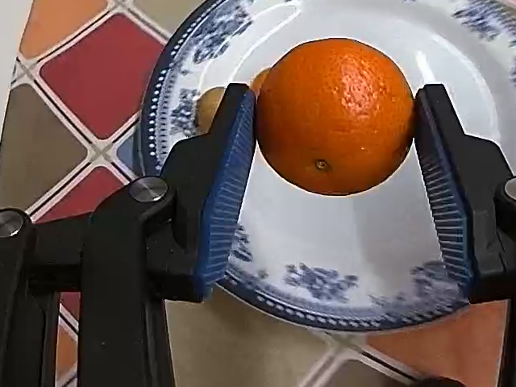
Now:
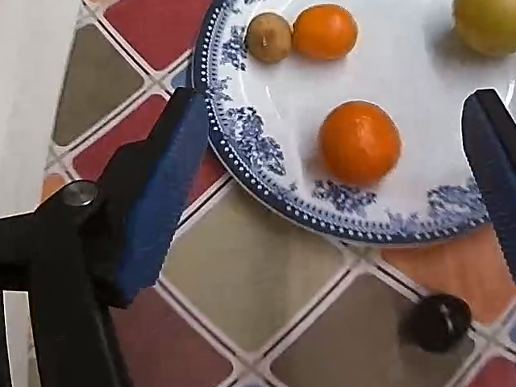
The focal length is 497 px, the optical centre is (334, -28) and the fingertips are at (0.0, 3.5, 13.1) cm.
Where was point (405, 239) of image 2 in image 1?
[393, 323]
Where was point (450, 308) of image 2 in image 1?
out of view
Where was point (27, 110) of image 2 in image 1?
out of view
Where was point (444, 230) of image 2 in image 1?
[435, 310]
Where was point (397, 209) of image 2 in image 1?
[381, 292]
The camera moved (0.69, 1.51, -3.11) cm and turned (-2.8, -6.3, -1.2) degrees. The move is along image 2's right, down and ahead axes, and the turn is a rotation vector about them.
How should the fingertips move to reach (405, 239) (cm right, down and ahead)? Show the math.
Same point in image 1: (393, 323)
Lens distortion: too large to triangulate
Depth ≈ 19.6 cm
Right of the camera ≈ 3.2 cm
Down from the camera ≈ 11.8 cm
Offset = (right, down, depth) - fingertips = (3.2, 11.8, 19.6) - (0.0, 3.5, 13.1) = (3.2, 8.3, 6.5) cm
Would closing now pinch that exact spot? no
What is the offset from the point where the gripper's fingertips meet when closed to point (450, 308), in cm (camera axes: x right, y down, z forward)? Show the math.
Same point in image 1: out of view, so can't triangulate
Depth ≈ 16.6 cm
Right of the camera ≈ 4.8 cm
Down from the camera ≈ 13.8 cm
Offset = (right, down, depth) - fingertips = (4.8, 13.8, 16.6) - (0.0, 3.5, 13.1) = (4.8, 10.3, 3.5) cm
Would closing now pinch that exact spot? no
